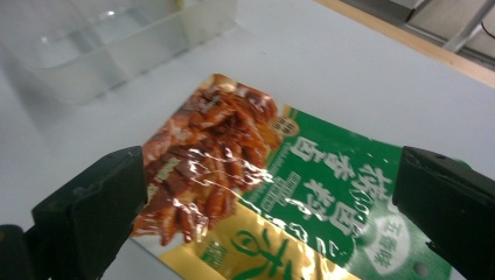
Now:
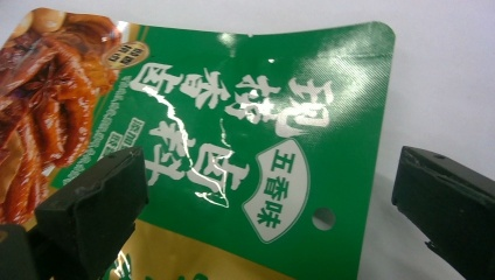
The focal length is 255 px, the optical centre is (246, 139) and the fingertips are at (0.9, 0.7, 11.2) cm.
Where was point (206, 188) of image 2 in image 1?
[341, 231]
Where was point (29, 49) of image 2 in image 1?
[211, 100]
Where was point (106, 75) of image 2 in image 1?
[274, 137]
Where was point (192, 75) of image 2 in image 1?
[331, 154]
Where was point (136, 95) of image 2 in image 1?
[294, 157]
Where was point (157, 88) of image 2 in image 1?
[309, 156]
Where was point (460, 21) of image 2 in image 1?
out of view
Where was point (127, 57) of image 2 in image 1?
[286, 128]
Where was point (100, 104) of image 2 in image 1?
[270, 156]
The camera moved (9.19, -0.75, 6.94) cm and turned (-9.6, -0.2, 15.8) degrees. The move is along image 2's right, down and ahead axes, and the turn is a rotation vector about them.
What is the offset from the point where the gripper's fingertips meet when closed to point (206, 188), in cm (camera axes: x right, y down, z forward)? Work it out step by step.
Match in image 1: (341, 231)
Lens distortion: small
Without the rotation = (341, 231) rotated by (9.6, 0.2, -15.8) degrees = (354, 158)
Parallax in x = 354 − 206 = 148 px
Pixels from centre = 354 − 246 = 108 px
Depth = (focal length × move right − pixels from centre × move ahead) / parallax = (255 × 9.19 − 108 × 6.94) / 148 = (2343.45 − 749.52) / 148 = 1593.93 / 148 = 10.8 cm
Right of the camera = (x − centre x) × depth / focal length = (206 − 246) × 10.8 / 255 = -1.7 cm
Down from the camera = (y − centre y) × depth / focal length = (188 − 139) × 10.8 / 255 = 2.1 cm
From the fingertips = (right, down, depth) − fingertips = (-1.7, 2.1, 10.8) − (0.9, 0.7, 11.2) = (-2.6, 1.4, -0.4) cm
Between the fingers? maybe
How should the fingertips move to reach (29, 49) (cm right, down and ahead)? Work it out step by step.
Match in image 1: (211, 100)
Lens distortion: small
Without the rotation = (211, 100) rotated by (9.6, 0.2, -15.8) degrees = (195, 67)
Parallax in x = 195 − 29 = 166 px
Pixels from centre = 195 − 246 = -51 px
Depth = (focal length × move right − pixels from centre × move ahead) / parallax = (255 × 9.19 − (-51) × 6.94) / 166 = (2343.45 − (-353.94)) / 166 = 2697.39 / 166 = 16.2 cm
Right of the camera ≈ -14.0 cm
Down from the camera ≈ -5.8 cm
From the fingertips = (right, down, depth) − fingertips = (-14.0, -5.8, 16.2) − (0.9, 0.7, 11.2) = (-14.9, -6.5, 5.0) cm
Between the fingers? no
